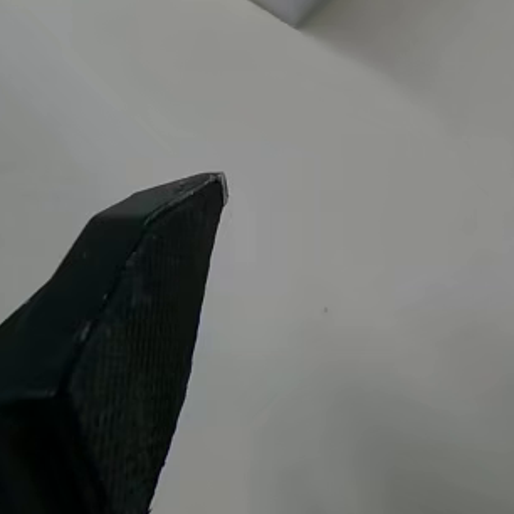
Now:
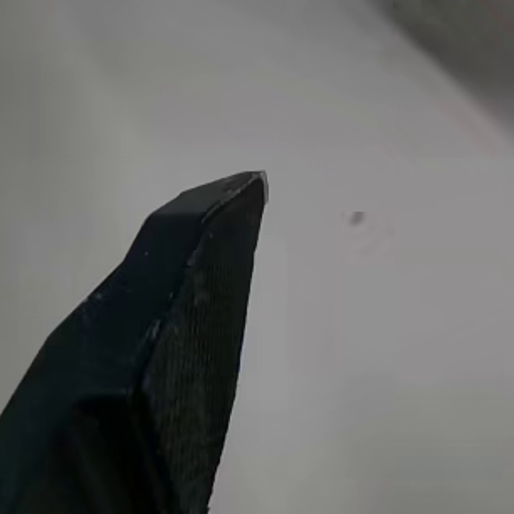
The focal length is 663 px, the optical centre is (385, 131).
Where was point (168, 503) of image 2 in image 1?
on the gripper
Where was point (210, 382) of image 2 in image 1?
on the gripper
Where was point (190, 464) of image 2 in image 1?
on the gripper
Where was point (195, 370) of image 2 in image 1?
on the gripper
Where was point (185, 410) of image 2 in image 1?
on the gripper
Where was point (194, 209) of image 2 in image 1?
on the gripper
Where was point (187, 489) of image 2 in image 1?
on the gripper
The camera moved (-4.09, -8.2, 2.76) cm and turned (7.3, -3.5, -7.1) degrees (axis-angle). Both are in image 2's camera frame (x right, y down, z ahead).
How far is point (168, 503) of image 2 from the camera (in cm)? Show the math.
Same point in image 1: it moves with the camera, so can't triangulate
Estimated depth: about 6.4 cm
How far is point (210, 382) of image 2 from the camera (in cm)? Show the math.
Same point in image 1: it moves with the camera, so can't triangulate
Estimated depth: about 7.4 cm
